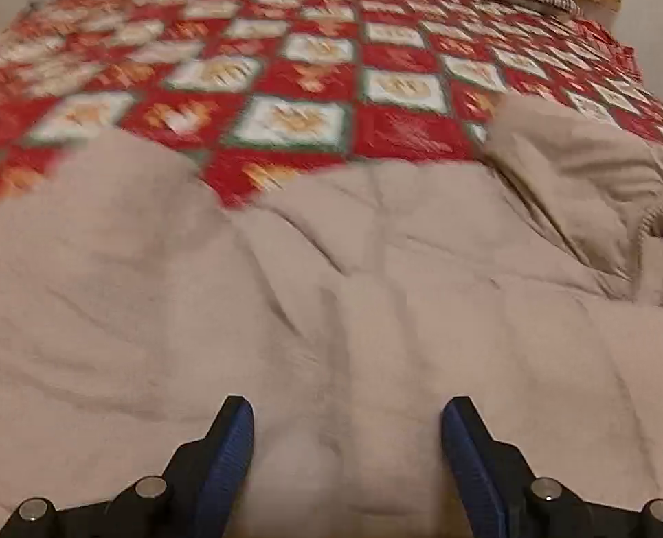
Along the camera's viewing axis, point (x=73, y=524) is 2.4 inches out.
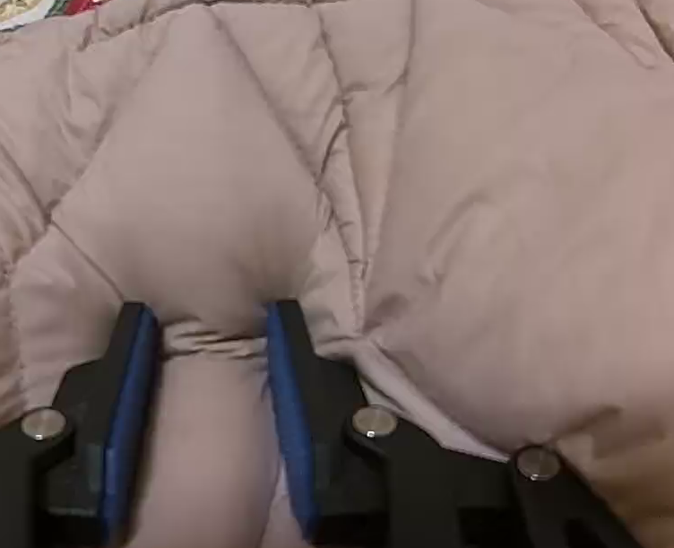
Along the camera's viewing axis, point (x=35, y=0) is 11.3 inches out.
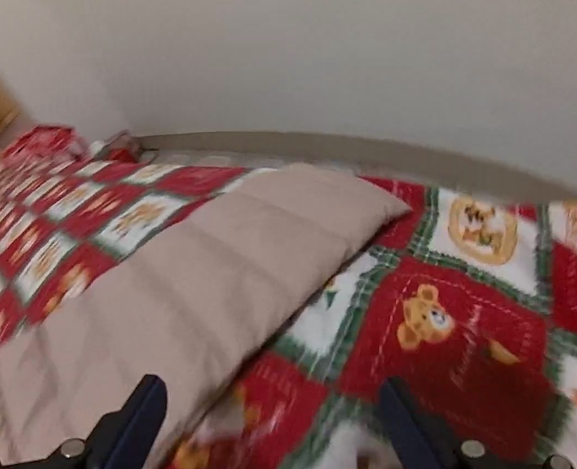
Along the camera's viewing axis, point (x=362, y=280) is 6.6 inches out.
